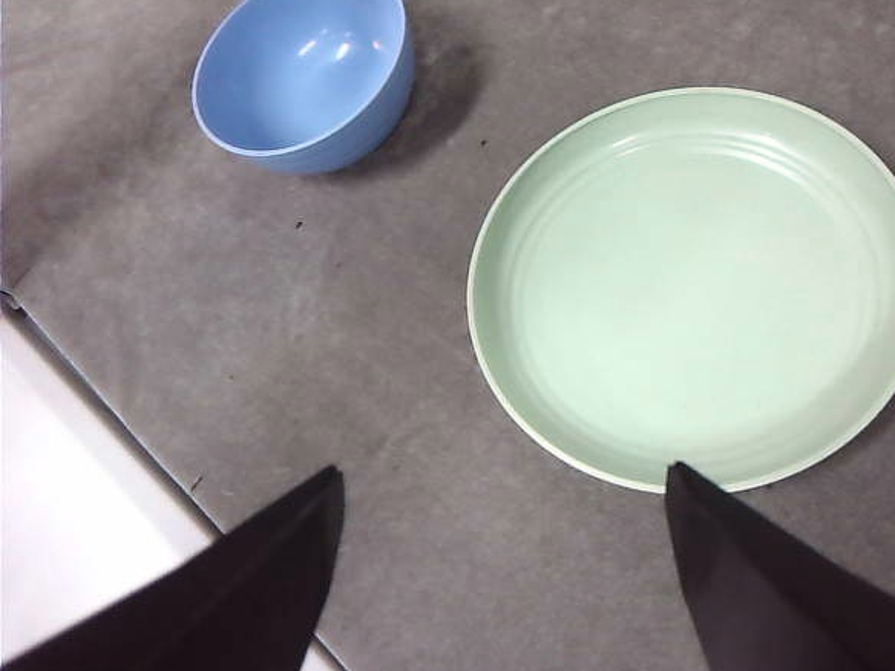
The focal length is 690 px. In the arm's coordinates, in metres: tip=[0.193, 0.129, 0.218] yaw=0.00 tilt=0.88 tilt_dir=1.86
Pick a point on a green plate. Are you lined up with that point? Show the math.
Green plate: at (696, 288)
Where the gripper would land if lowered straight down: (647, 591)
Gap right in the picture ≈ 0.035 m
Gap up in the picture ≈ 0.133 m
Picture right, in the arm's axes = (cos(yaw), sin(yaw)) = (cos(0.00), sin(0.00)) = (1.000, 0.000)
Picture up, in the arm's axes = (-sin(yaw), cos(yaw)) = (0.000, 1.000)
Move = gap right × picture right + gap up × picture up = 0.035 × (1.000, 0.000) + 0.133 × (0.000, 1.000) = (0.035, 0.133) m
Target = tip + move = (0.193, 0.129) + (0.035, 0.133) = (0.228, 0.262) m
Distance to move = √(0.035² + 0.133²) = 0.138 m
Lined up (within 0.02 m)? 0.138 ≥ 0.02, so no
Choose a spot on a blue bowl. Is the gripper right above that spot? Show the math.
Blue bowl: at (304, 71)
Where the gripper would land if lowered straight down: (647, 591)
Gap right in the picture ≈ -0.189 m
Gap up in the picture ≈ 0.313 m
Picture right, in the arm's axes = (cos(yaw), sin(yaw)) = (cos(0.00), sin(0.00)) = (1.000, 0.000)
Picture up, in the arm's axes = (-sin(yaw), cos(yaw)) = (0.000, 1.000)
Move = gap right × picture right + gap up × picture up = -0.189 × (1.000, 0.000) + 0.313 × (0.000, 1.000) = (-0.189, 0.313) m
Target = tip + move = (0.193, 0.129) + (-0.189, 0.313) = (0.004, 0.442) m
Distance to move = √((-0.189)² + 0.313²) = 0.366 m
Lined up (within 0.02 m)? 0.366 ≥ 0.02, so no
